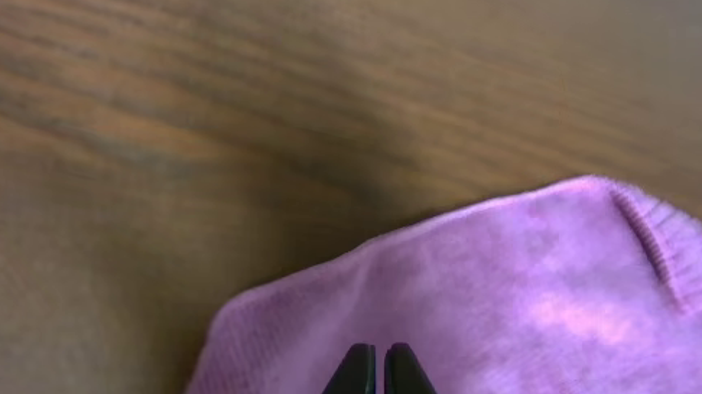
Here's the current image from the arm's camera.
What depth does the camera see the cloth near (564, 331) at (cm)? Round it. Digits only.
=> 19
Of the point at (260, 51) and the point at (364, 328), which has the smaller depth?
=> point at (364, 328)
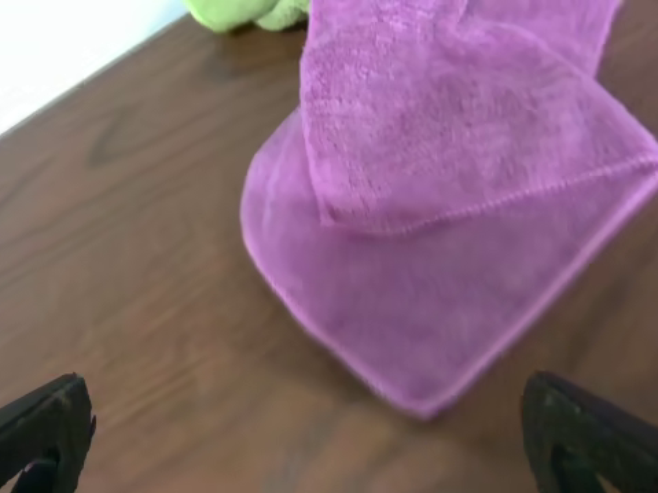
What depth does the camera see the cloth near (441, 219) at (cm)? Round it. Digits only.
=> 20
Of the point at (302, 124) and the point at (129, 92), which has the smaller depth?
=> point at (302, 124)
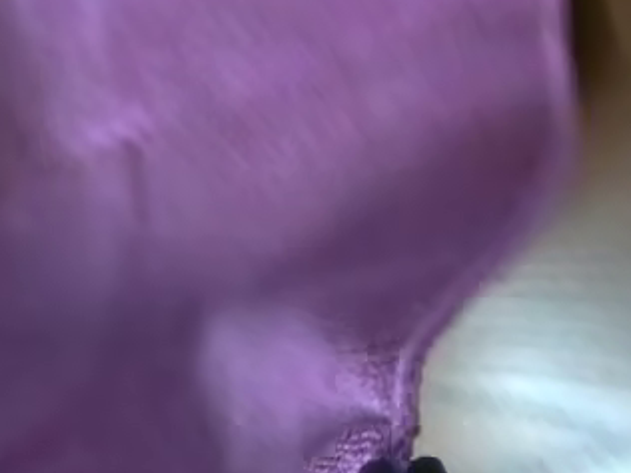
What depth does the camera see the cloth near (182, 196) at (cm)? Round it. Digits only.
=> 24
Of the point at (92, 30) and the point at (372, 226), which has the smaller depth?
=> point at (372, 226)
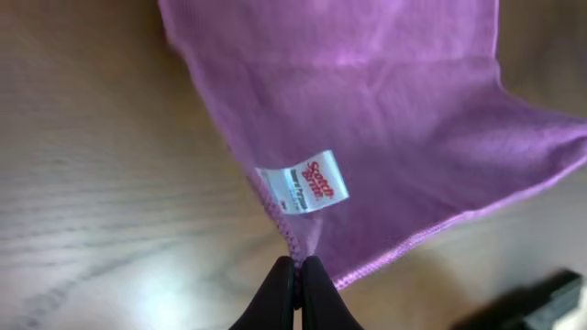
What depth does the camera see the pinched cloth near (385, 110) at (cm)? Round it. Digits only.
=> 24
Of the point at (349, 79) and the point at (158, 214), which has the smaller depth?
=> point at (158, 214)
